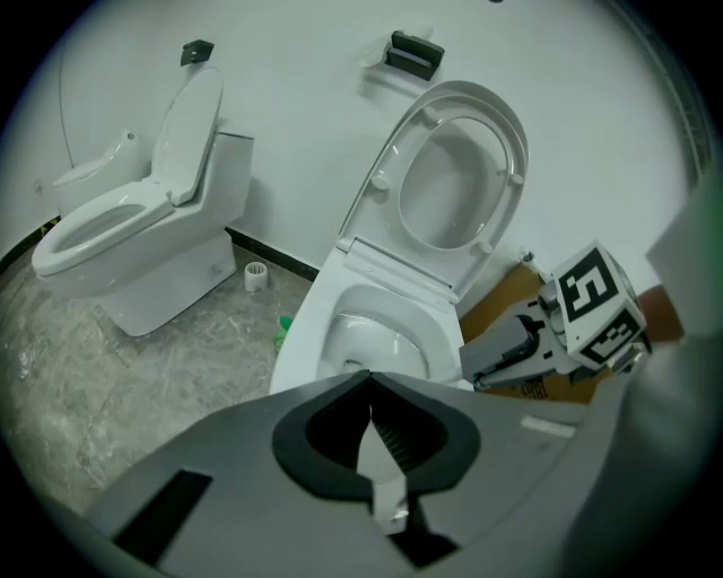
What's the distance to point (453,211) from the camera position? -> 39.7cm
How far apart, point to point, are point (481,226) and the bowl near (373,326)? -> 39.7cm
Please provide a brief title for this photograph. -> Robotic Gripper in a Restroom
Is the bowl near (373,326) less than 30cm away from where the picture was taken? -> nope
Are the camera and point (481,226) more than 26cm apart? -> yep
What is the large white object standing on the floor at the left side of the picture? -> It is a white toilet with its lid raised.
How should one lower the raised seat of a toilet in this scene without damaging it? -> Hold it by the outer rim and lower it slowly rather than letting it drop.
